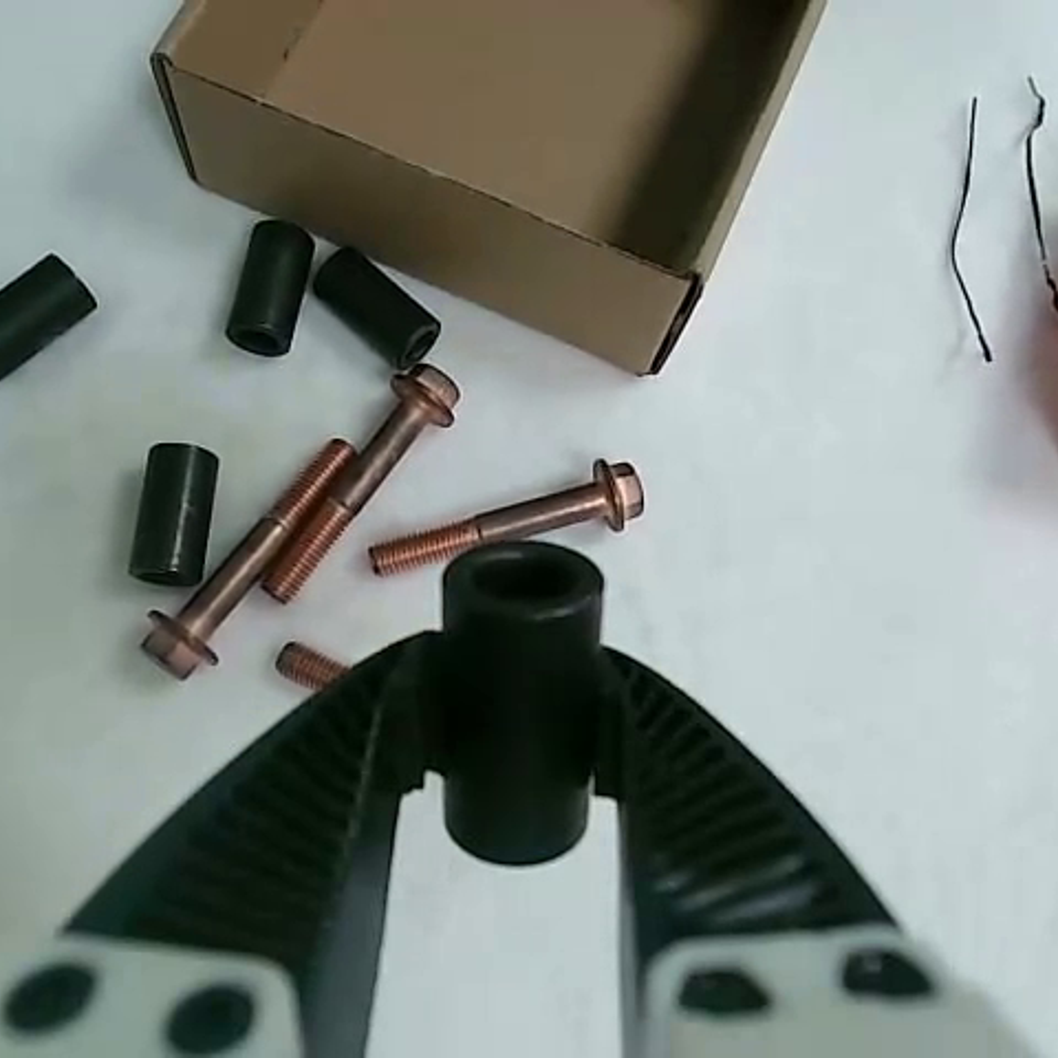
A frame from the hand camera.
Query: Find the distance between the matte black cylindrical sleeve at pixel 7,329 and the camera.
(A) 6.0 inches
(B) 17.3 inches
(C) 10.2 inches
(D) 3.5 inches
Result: C
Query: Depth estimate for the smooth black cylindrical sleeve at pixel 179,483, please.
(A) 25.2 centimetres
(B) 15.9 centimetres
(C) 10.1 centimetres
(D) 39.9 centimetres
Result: A
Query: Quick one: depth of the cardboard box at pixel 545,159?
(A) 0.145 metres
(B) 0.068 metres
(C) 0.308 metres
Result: C
